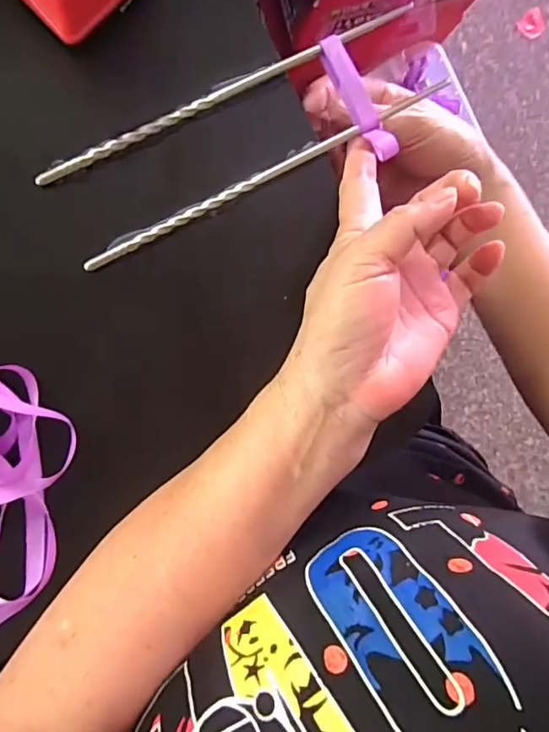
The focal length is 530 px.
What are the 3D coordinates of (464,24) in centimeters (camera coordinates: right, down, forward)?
(39.6, -71.1, 109.5)

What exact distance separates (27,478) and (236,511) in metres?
0.12

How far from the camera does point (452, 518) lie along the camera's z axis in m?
0.26

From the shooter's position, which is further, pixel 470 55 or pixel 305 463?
pixel 470 55

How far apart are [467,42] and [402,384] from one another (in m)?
1.14

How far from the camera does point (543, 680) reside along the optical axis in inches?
7.00

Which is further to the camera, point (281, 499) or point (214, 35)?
point (214, 35)

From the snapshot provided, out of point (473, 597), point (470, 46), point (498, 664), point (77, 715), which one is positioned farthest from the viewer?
point (470, 46)

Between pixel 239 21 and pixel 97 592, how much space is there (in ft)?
1.01

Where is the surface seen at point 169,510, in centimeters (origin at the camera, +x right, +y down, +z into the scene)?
(-5.1, 7.0, 25.8)

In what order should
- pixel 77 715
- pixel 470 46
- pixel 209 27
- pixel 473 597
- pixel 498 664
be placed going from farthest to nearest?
pixel 470 46, pixel 209 27, pixel 77 715, pixel 473 597, pixel 498 664

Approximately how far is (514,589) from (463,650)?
30 millimetres

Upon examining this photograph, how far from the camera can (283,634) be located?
226 mm

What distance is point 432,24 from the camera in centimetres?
66.6

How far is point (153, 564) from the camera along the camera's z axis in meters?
0.25

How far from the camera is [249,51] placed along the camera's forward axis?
29.2 centimetres

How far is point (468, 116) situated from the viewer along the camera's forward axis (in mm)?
661

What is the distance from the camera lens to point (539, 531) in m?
0.28

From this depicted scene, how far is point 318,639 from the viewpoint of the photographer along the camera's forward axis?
0.22m

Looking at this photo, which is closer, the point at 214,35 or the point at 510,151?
the point at 214,35

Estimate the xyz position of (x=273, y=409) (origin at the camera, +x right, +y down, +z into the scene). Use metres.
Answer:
(-0.001, 0.021, 0.253)

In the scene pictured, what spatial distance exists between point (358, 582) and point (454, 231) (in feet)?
0.60

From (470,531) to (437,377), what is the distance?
37.32 inches
